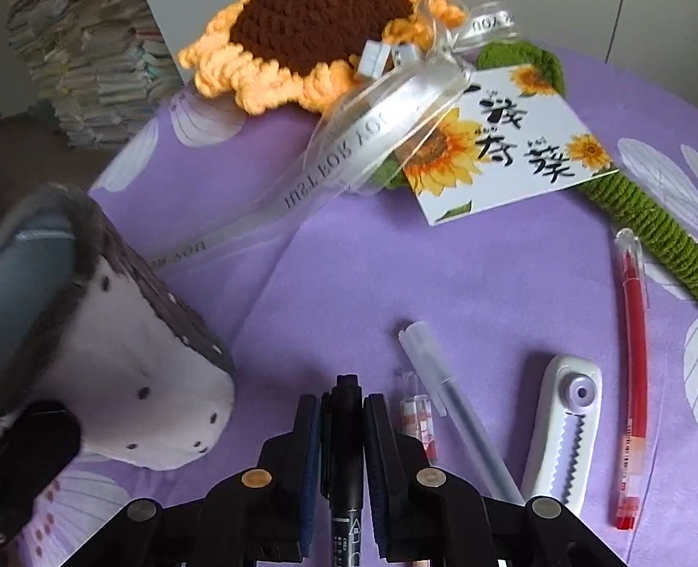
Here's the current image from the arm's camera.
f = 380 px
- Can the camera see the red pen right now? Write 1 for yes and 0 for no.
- 1
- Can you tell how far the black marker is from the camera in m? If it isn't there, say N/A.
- 0.100 m
